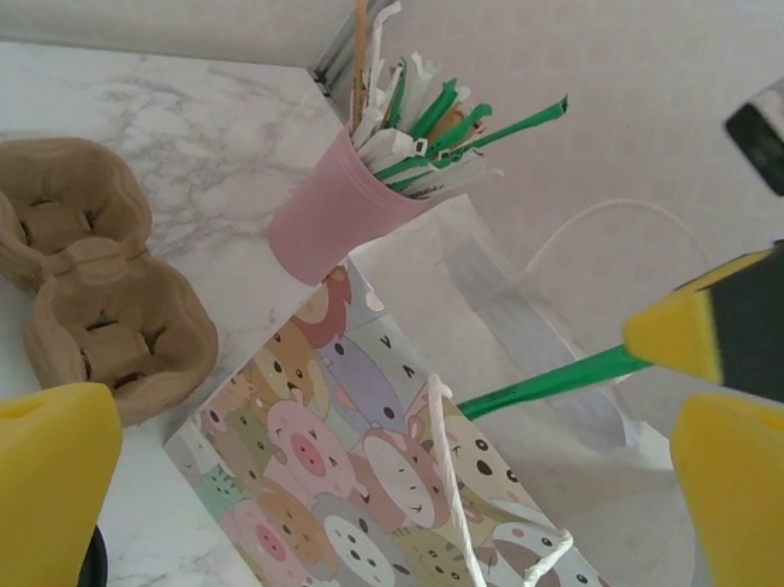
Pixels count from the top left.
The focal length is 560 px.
Which side of the frame, left or right, is free of the brown pulp cup carrier?
(1) right (2) left

1

Swiping the brown pulp cup carrier toward the gripper: right or left, from the camera's view?
(1) right (2) left

1

